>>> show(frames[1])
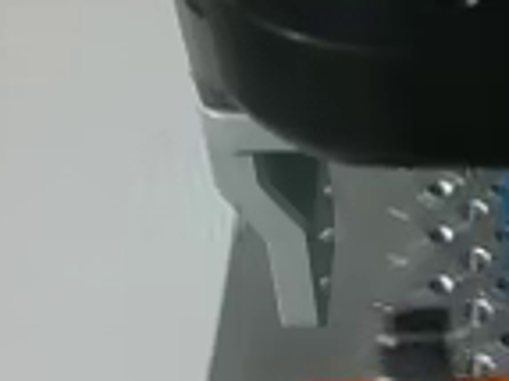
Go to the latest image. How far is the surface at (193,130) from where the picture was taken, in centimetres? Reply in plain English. It's roughly 39.9cm from the lens.
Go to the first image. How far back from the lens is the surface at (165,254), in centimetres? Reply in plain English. Looks like 35.2cm.
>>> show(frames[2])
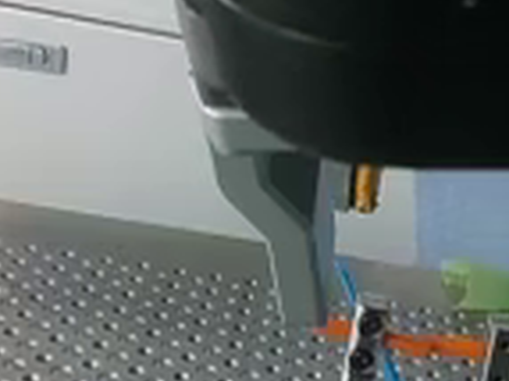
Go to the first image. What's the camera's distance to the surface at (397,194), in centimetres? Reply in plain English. The camera is 33.3cm from the surface at (397,194).
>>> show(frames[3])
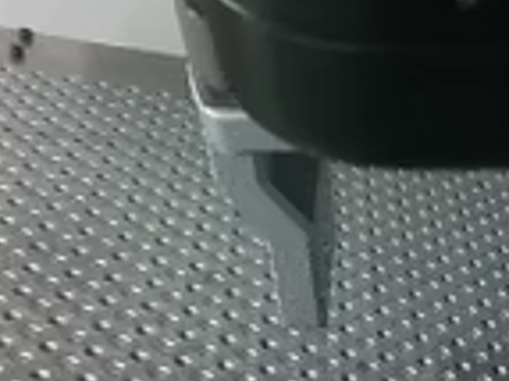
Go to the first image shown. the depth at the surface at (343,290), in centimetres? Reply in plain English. Roughly 30.7cm.
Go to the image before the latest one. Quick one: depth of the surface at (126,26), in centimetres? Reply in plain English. 109.0cm from the camera.
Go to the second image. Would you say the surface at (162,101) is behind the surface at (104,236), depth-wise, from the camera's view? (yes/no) yes
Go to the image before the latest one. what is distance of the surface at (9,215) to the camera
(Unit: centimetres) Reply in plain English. Somewhere near 66.4cm.
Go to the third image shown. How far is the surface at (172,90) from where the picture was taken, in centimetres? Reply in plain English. Roughly 77.2cm from the viewpoint.
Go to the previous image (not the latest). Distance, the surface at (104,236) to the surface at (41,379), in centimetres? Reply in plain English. Best guess: 17.5cm.
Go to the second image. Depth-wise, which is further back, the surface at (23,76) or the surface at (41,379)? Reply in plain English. The surface at (23,76), I'd say.
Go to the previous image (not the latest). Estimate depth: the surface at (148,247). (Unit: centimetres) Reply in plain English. 64.5cm or so.
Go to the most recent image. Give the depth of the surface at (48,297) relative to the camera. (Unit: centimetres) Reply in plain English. Close to 55.3cm.
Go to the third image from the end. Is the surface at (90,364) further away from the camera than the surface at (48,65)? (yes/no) no
